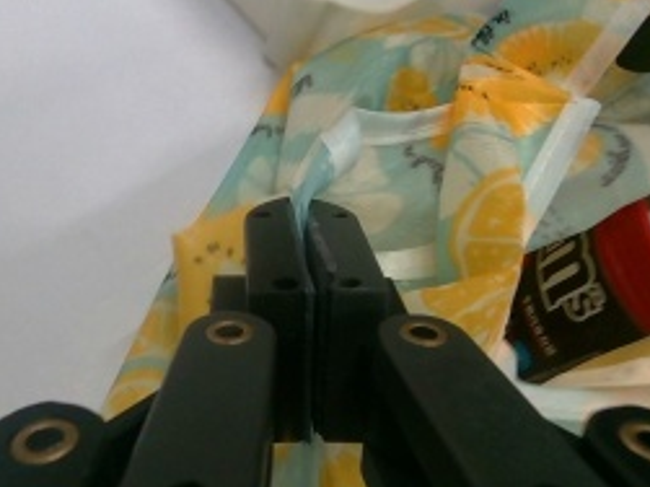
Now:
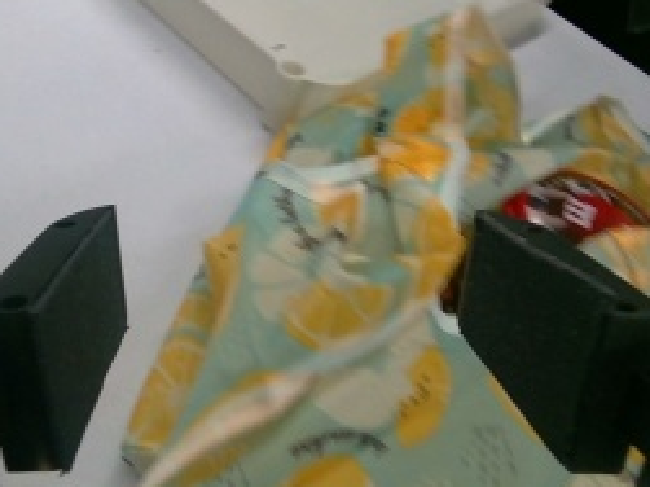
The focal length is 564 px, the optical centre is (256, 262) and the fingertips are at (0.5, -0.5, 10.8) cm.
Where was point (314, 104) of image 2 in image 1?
[335, 36]
